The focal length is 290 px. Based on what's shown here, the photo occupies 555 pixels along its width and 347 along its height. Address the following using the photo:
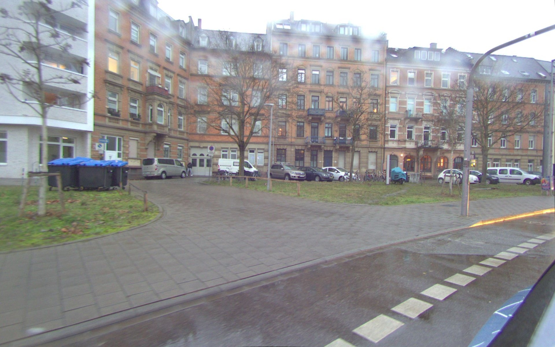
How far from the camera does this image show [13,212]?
291 inches

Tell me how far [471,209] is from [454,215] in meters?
2.12

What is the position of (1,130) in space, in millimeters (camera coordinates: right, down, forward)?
(-20088, -2786, 21135)

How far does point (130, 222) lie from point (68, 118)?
2075cm

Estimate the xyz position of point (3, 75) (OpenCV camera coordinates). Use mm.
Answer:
(-4939, -1665, 5250)

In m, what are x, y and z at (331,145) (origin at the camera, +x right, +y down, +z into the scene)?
(7.77, -3.29, 38.74)

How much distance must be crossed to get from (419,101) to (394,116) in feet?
14.6

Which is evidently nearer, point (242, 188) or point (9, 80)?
point (9, 80)

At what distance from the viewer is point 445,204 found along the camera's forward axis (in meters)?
12.0

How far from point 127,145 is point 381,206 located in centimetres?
2513

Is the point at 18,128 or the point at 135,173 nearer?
the point at 18,128

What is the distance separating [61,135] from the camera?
2328 centimetres

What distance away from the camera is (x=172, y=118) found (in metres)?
33.7

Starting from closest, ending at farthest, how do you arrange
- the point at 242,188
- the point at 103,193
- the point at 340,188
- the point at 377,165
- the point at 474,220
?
the point at 474,220, the point at 103,193, the point at 242,188, the point at 340,188, the point at 377,165

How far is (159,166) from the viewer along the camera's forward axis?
1043 inches

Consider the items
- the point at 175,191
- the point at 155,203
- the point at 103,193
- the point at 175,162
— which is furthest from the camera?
the point at 175,162

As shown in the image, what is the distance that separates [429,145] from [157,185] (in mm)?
35784

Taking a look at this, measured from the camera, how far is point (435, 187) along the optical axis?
21.1m

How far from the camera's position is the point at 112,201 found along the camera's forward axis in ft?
33.4

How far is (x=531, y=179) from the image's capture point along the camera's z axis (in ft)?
90.8

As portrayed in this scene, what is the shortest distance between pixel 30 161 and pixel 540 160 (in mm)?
61535

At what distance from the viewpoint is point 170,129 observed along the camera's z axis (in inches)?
1316
